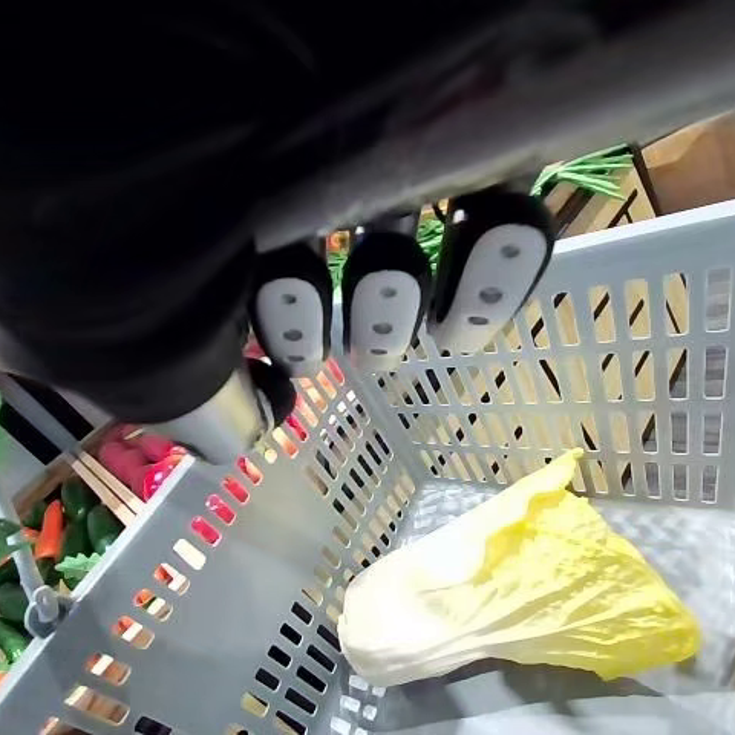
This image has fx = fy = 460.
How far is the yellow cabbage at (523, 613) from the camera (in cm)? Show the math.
Real span ≈ 14.4 cm
Endpoints: (399, 684), (637, 550)
Span in pixels = sqrt((637 - 399)^2 + (684 - 550)^2) = 273 px
Distance from the camera = focal length * real span / span in pixels = 460 * 14.4 / 273 = 24.3 cm
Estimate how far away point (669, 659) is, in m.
0.216
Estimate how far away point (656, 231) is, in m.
0.197
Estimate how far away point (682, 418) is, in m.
0.241
